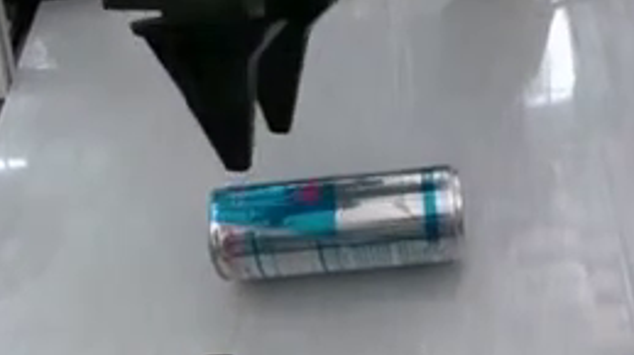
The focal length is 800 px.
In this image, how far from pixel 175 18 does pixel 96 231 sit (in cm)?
23.6

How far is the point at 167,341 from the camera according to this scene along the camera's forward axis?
0.45 metres

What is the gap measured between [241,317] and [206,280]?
0.04 metres

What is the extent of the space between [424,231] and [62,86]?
31.9 cm

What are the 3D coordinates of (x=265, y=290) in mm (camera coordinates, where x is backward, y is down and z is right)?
(-456, 65, -28)

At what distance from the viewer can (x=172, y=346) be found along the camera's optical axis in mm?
445

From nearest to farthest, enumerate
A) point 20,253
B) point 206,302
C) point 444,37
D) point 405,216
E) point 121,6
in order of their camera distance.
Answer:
point 121,6, point 405,216, point 206,302, point 20,253, point 444,37

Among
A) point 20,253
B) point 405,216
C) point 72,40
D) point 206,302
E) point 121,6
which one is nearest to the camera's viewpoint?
point 121,6

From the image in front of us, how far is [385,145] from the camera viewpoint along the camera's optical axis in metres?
0.51

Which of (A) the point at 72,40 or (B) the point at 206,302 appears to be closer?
(B) the point at 206,302

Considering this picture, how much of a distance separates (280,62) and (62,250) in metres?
0.19

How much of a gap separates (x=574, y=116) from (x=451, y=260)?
5.24 inches

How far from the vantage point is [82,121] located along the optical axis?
57.9cm

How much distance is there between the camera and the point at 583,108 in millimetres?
496

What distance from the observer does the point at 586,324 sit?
0.40m

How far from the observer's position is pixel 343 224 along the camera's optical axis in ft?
1.35

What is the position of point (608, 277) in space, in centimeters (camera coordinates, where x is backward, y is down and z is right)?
(-41.5, 5.4, 15.9)

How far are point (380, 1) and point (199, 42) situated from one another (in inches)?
11.16

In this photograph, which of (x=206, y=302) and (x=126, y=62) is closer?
(x=206, y=302)

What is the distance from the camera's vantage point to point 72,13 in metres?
0.66

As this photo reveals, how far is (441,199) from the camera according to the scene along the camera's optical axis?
0.41m

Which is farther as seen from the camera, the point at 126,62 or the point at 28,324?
the point at 126,62

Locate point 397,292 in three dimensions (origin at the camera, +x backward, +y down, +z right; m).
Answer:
(-0.437, 0.064, 0.046)
